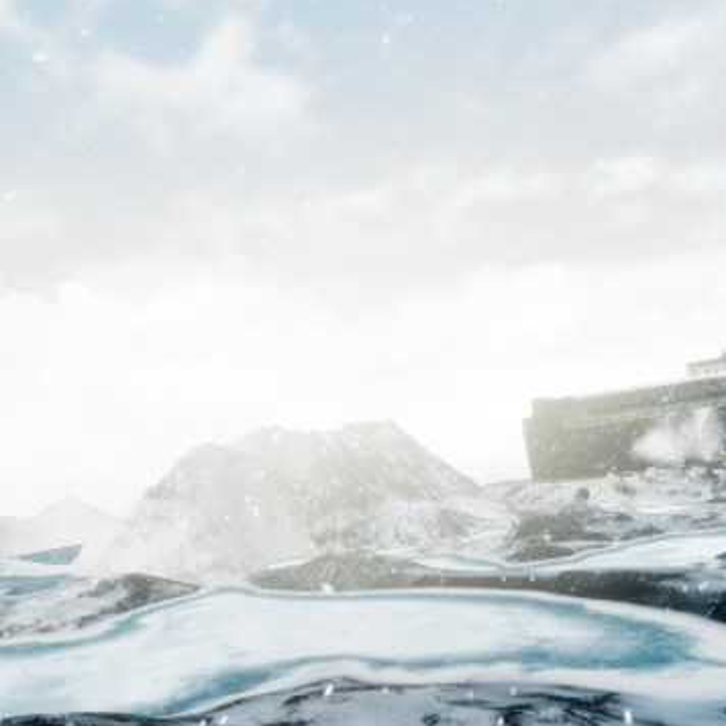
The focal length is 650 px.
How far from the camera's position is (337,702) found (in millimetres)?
8727

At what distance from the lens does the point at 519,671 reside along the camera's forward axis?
34.6 feet

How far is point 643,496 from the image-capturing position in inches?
1241

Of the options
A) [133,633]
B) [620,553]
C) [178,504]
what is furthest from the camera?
[178,504]

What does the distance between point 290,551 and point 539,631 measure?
1531 cm

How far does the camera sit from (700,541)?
21.3 metres

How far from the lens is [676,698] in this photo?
8.97 meters

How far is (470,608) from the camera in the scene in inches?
614

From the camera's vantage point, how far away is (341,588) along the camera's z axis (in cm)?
1802

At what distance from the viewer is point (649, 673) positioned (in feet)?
33.4

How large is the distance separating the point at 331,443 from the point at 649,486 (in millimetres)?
14624

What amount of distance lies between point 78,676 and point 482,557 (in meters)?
12.7

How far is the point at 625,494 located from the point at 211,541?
61.8 feet

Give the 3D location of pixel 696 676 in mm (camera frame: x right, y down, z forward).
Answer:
(4473, 4370, 9963)

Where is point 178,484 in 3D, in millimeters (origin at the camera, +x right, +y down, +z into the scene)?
(-8166, 5382, 27411)

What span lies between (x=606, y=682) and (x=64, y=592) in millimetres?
16628

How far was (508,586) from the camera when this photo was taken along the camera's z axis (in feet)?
53.4

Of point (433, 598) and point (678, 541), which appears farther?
point (678, 541)

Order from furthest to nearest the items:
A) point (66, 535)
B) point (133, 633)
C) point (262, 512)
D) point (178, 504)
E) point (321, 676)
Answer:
point (66, 535)
point (262, 512)
point (178, 504)
point (133, 633)
point (321, 676)

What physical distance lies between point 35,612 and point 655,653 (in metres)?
15.5

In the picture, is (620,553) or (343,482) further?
(343,482)

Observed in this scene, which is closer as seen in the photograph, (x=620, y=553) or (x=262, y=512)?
(x=620, y=553)

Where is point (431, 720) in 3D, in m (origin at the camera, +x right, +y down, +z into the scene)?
(0.72, 4.25, 7.97)
